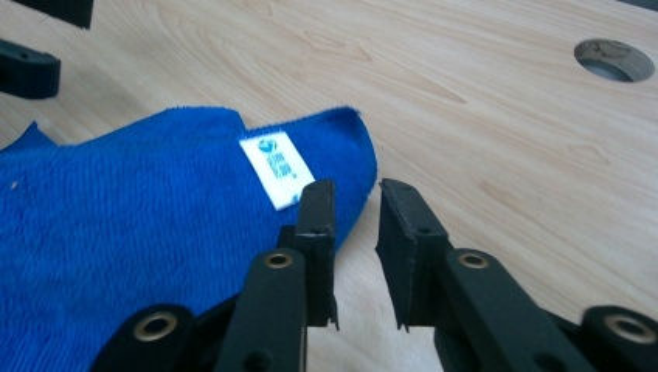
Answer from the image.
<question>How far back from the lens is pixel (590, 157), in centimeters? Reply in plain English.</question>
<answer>From where the picture was taken, pixel (590, 157) is about 18.8 centimeters away.</answer>
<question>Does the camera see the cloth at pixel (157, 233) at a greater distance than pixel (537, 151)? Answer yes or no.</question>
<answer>no</answer>
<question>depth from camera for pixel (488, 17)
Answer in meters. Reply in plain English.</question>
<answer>The distance from the camera to pixel (488, 17) is 0.268 meters.</answer>
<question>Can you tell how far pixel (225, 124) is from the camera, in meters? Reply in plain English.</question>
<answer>The z-distance from the camera to pixel (225, 124) is 0.193 meters.</answer>
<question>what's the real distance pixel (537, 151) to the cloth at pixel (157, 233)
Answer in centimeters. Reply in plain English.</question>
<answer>The segment joining pixel (537, 151) and the cloth at pixel (157, 233) has a length of 19.6 centimeters.</answer>
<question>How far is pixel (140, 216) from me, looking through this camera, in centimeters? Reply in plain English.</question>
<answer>Pixel (140, 216) has a depth from the camera of 10.2 centimeters.</answer>
